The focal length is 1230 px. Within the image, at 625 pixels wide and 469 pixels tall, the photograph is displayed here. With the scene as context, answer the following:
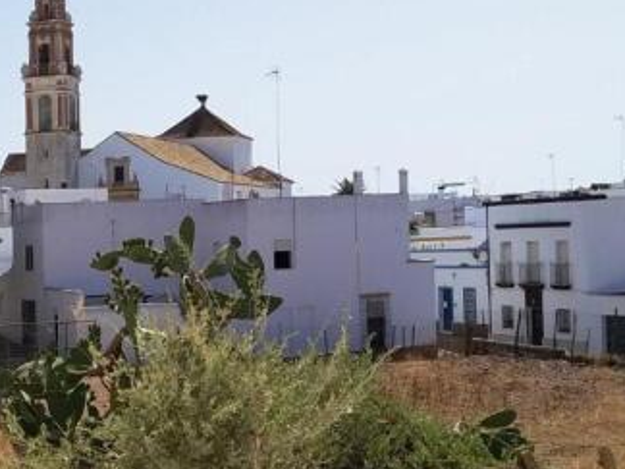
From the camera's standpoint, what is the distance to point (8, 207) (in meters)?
49.6

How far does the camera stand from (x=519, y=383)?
2259 centimetres

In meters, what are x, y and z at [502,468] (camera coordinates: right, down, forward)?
(1.37, 1.68, 8.86)

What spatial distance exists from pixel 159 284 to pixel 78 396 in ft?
85.7

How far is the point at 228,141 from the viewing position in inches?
1992

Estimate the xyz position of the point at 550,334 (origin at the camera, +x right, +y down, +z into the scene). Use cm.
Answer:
(680, 287, 3484)

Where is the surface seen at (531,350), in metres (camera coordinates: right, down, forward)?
(5.55, 2.94, 30.98)

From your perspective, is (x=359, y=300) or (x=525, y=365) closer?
(x=525, y=365)

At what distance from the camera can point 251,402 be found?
4648mm

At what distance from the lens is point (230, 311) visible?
20.3ft

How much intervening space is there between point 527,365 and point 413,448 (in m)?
18.0

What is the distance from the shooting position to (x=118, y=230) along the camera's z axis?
3338 centimetres

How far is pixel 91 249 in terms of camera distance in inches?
1314

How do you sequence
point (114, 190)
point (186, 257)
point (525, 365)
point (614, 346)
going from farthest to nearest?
point (114, 190), point (614, 346), point (525, 365), point (186, 257)

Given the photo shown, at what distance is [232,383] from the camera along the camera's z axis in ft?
15.2

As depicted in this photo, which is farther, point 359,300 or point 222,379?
point 359,300

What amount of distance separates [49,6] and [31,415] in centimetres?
4810

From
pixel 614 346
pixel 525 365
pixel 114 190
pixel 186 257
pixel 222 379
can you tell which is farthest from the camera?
pixel 114 190

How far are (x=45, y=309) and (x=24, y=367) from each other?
25067 mm

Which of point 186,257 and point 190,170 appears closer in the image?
point 186,257

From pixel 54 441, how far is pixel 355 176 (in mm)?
32341

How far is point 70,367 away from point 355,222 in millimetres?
24258

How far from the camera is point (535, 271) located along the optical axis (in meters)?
35.5
